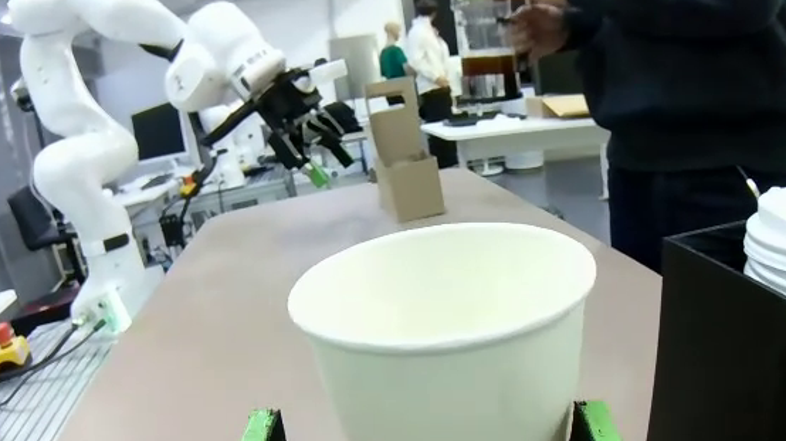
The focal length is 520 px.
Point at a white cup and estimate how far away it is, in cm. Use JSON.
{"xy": [450, 363], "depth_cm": 10.9}
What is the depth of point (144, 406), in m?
0.41
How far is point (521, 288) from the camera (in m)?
0.17
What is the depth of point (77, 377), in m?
0.78
